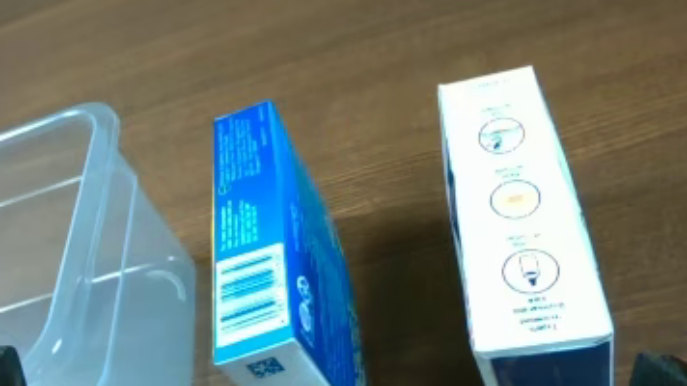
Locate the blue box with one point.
<282, 278>

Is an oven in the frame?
no

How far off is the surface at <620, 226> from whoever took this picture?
approximately 25.8 cm

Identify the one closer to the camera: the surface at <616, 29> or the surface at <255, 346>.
the surface at <255, 346>

